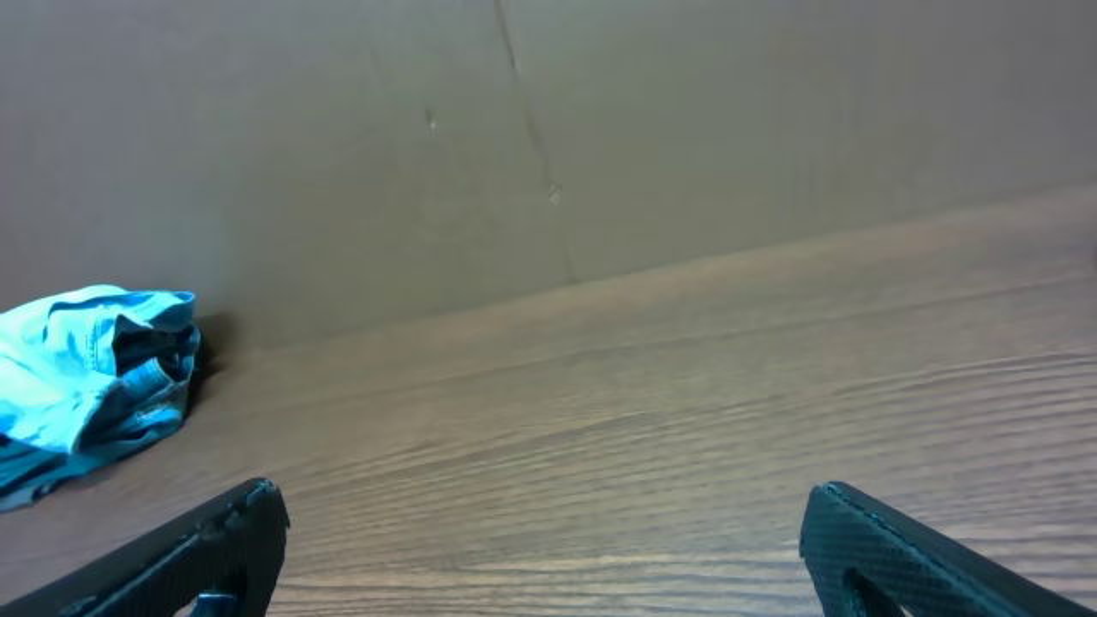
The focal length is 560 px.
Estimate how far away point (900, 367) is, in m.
0.370
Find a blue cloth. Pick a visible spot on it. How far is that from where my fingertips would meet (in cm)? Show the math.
Where the fingertips would meet: pixel (542, 510), depth ≈ 9.5 cm
Blue cloth: pixel (100, 341), depth ≈ 57.2 cm
Forward = object depth - fingertip depth = 57.2 - 9.5 = 47.7 cm
Right of the fingertips ≈ -46.0 cm
Down from the fingertips ≈ 0.2 cm
Straight-line distance = √(forward² + right² + down²) = √(47.7² + (-46.0)² + 0.2²) = 66.3 cm
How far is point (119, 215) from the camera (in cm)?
67.7
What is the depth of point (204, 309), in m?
0.732
